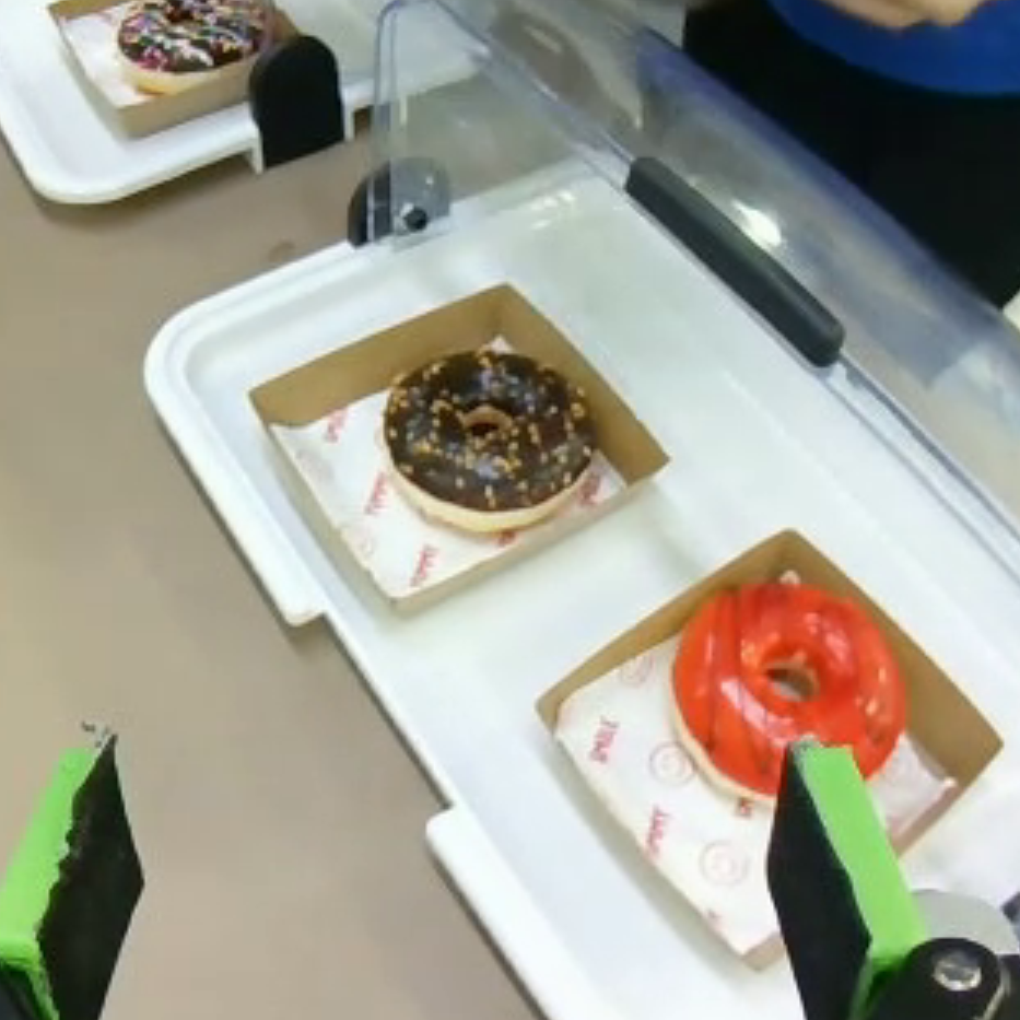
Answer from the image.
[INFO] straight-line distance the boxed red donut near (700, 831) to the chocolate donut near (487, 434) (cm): 19
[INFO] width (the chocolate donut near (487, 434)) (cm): 9
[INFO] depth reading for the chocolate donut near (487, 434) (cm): 51
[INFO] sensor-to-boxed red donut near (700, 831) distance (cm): 43
